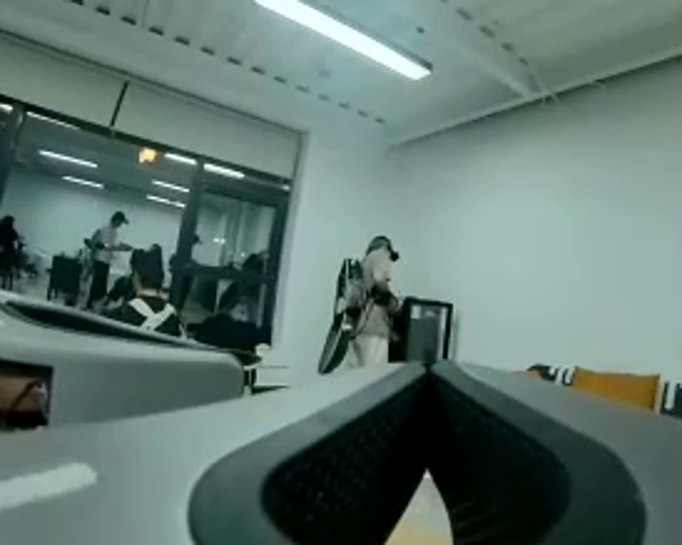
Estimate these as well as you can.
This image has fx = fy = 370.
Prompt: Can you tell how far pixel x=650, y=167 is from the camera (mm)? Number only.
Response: 1664

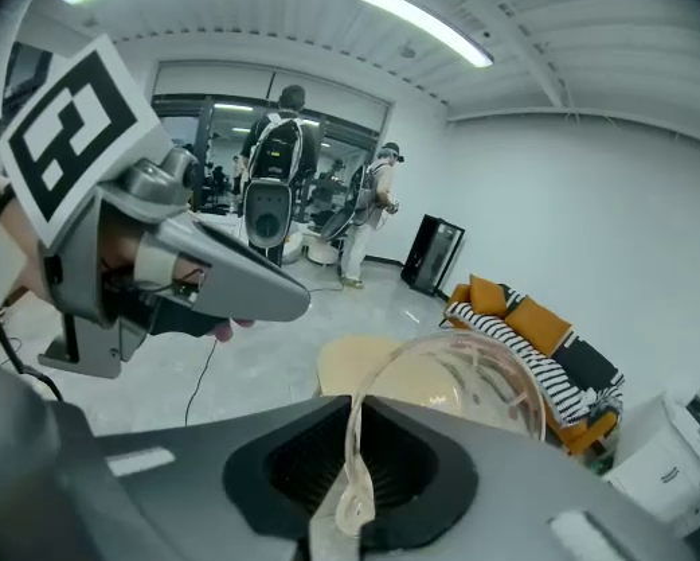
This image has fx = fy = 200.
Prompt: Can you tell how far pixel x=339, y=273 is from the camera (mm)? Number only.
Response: 2616

